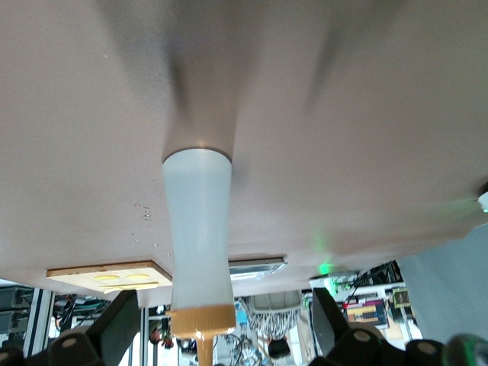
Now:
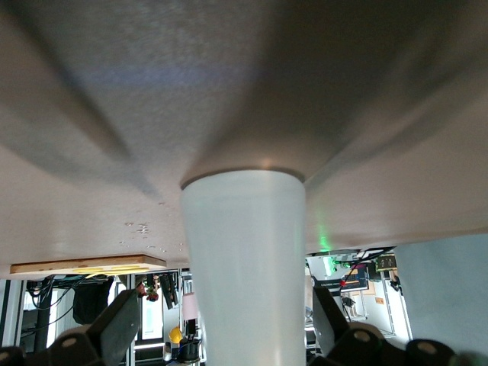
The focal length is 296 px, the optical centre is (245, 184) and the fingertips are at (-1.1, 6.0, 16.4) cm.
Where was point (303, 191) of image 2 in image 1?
[228, 166]
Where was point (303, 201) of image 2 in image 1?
[227, 175]
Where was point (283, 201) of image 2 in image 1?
[212, 174]
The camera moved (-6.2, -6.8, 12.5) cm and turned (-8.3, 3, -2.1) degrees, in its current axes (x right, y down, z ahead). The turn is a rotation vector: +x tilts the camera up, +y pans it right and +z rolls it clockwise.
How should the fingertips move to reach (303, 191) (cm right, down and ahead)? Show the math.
Match in image 1: (228, 166)
Lens distortion: small
With the camera's turn undone = (228, 166) rotated by (8.3, -3, 2.1) degrees = (213, 121)
Shift in x = 213 - 303 = -90 px
Pixels from centre = 213 - 245 = -32 px
Depth = (focal length × move right - pixels from centre × move ahead) / shift = (296 × (-6.2) - (-32) × 12.5) / (-90) = (-1835.2 - (-400)) / (-90) = -1435.2 / (-90) = 15.9 cm
Right of the camera = (x - centre x) × depth / focal length = (303 - 245) × 15.9 / 296 = 3.1 cm
Down from the camera = (y - centre y) × depth / focal length = (191 - 184) × 15.9 / 296 = 0.4 cm
Offset = (right, down, depth) - fingertips = (3.1, 0.4, 15.9) - (-1.1, 6.0, 16.4) = (4.2, -5.6, -0.5) cm
Between the fingers? no
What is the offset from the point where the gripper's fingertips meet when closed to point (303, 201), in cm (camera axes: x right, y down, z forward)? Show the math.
Match in image 1: (227, 175)
Lens distortion: small
With the camera's turn undone = (227, 175) rotated by (8.3, -3, 2.1) degrees = (212, 130)
Shift in x = 212 - 303 = -91 px
Pixels from centre = 212 - 245 = -33 px
Depth = (focal length × move right - pixels from centre × move ahead) / shift = (296 × (-6.2) - (-33) × 12.5) / (-91) = (-1835.2 - (-412.5)) / (-91) = -1422.7 / (-91) = 15.6 cm
Right of the camera = (x - centre x) × depth / focal length = (303 - 245) × 15.6 / 296 = 3.1 cm
Down from the camera = (y - centre y) × depth / focal length = (201 - 184) × 15.6 / 296 = 0.9 cm
Offset = (right, down, depth) - fingertips = (3.1, 0.9, 15.6) - (-1.1, 6.0, 16.4) = (4.2, -5.1, -0.8) cm
Between the fingers? no
